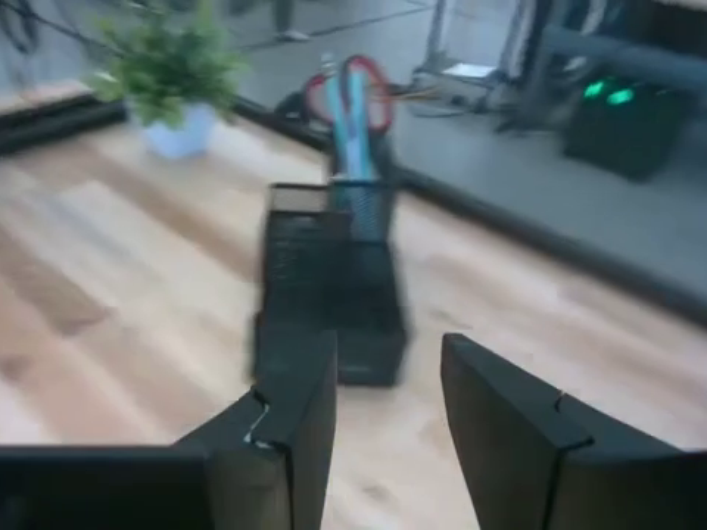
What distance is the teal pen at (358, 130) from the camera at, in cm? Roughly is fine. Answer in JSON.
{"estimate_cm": 40}

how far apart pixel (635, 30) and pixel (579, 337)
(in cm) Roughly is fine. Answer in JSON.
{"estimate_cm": 281}

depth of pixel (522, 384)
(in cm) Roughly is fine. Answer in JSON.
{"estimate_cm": 8}

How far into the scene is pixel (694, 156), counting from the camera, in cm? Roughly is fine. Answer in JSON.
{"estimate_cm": 270}

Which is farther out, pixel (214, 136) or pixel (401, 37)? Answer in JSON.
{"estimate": "pixel (401, 37)"}

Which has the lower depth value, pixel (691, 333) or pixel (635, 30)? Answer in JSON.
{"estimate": "pixel (691, 333)"}

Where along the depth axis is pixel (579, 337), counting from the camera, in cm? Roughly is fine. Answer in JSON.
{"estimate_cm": 40}

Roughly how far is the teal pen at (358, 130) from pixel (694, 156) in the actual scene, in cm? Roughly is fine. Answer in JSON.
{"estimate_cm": 304}

